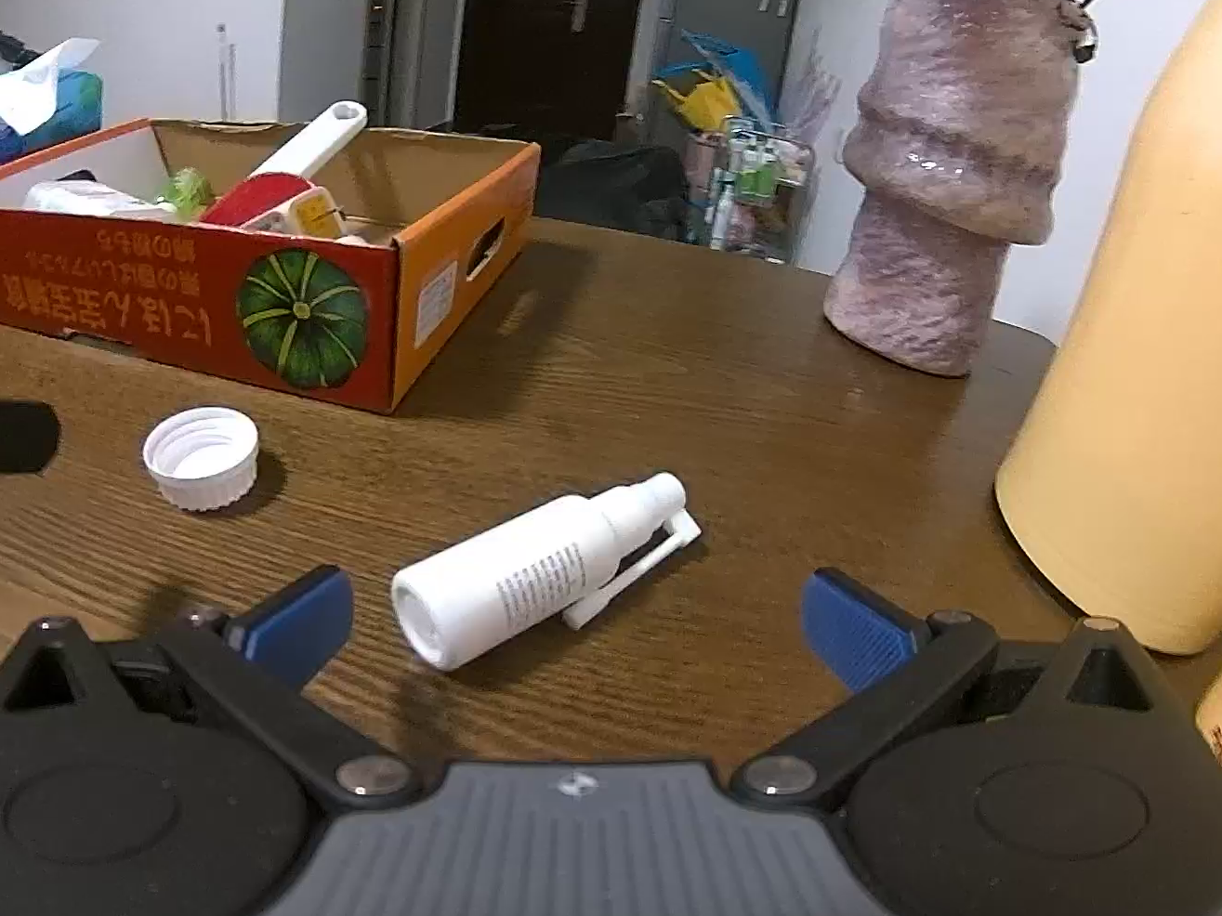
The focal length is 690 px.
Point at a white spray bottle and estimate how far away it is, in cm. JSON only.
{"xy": [542, 567], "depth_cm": 17.4}
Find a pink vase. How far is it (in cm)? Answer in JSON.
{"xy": [960, 186], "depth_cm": 30.7}
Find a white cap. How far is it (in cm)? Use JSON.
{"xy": [200, 446], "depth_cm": 20.9}
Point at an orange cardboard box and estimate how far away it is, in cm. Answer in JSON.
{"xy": [161, 307], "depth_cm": 25.3}
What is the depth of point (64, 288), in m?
0.257
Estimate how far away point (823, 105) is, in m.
1.781
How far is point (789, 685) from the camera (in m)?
0.179
